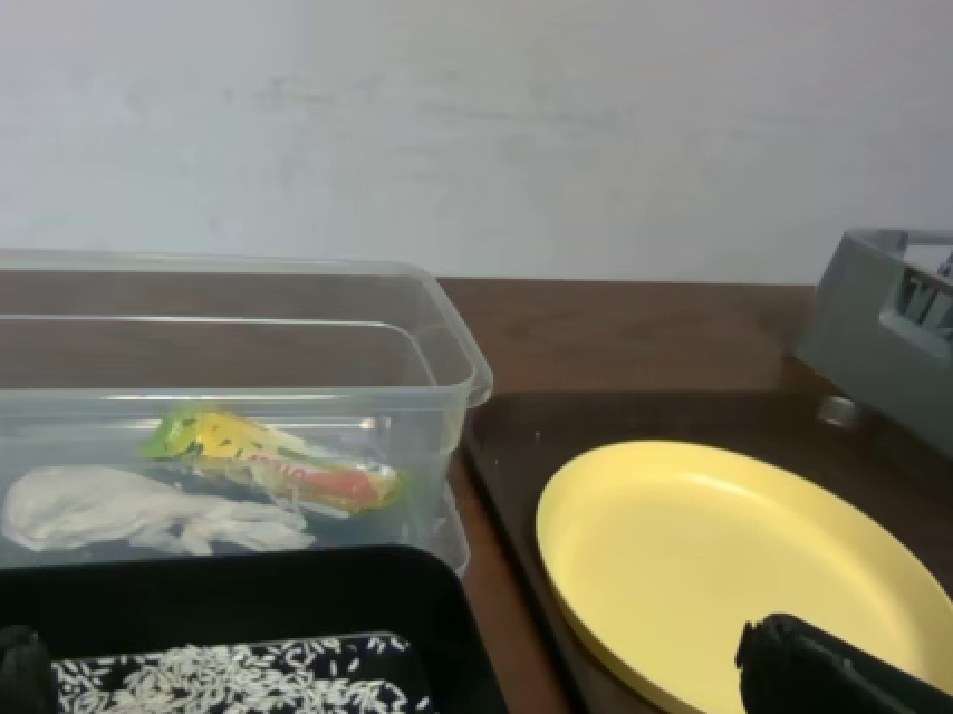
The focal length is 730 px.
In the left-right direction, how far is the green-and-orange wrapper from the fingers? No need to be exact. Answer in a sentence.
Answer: The lateral shift required before the jaws line up with the green-and-orange wrapper is 0.04 meters left.
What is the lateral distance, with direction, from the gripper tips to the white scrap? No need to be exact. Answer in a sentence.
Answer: Compared with the fingertips, the white scrap sits off to the side by 0.10 meters left.
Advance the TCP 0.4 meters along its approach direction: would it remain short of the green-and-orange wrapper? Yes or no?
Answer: No.
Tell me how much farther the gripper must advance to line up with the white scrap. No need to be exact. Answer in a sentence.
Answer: The axial distance from the jaws to the white scrap is 0.18 meters.
